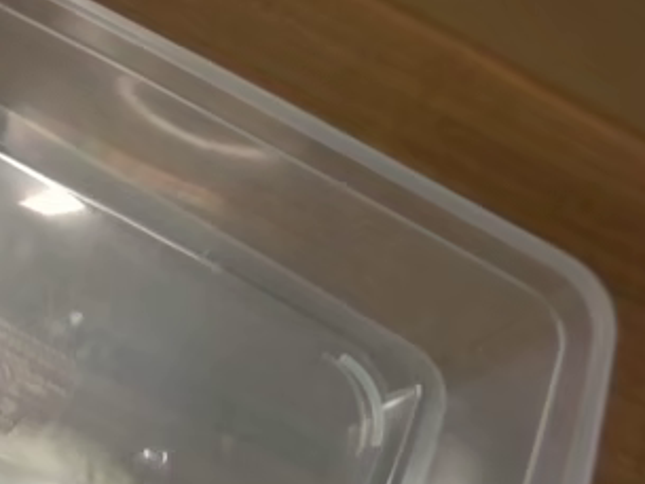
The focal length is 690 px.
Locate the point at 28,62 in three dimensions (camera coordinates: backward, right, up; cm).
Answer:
(-24.3, -10.8, 6.6)

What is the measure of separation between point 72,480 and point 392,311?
0.459ft

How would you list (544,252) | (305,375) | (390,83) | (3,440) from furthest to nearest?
(390,83) → (305,375) → (3,440) → (544,252)

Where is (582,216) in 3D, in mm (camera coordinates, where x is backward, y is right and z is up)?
(-370, 128, 12)

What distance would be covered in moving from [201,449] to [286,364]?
0.050 meters

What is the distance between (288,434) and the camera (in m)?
0.273

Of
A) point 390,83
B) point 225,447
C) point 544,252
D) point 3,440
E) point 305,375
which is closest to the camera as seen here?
point 544,252

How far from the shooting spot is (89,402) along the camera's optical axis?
25.4 centimetres

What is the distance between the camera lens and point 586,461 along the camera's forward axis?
0.188 m

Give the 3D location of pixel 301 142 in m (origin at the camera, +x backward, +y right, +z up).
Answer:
(-0.217, -0.007, 0.030)

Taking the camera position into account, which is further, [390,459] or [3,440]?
[390,459]

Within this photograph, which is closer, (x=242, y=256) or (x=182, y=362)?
(x=182, y=362)

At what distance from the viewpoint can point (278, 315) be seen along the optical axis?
293 millimetres

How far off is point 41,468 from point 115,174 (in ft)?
0.408

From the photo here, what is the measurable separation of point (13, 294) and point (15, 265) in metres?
0.013

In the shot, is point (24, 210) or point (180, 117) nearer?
point (180, 117)

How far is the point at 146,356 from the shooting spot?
0.885 feet

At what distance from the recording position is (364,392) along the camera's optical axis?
29.0cm

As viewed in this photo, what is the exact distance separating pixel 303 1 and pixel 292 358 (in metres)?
0.201

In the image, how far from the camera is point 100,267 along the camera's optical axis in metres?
0.280

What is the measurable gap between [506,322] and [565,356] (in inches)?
1.33

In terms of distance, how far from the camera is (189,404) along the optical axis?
0.266m

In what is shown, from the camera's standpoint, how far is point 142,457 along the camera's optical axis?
252 millimetres
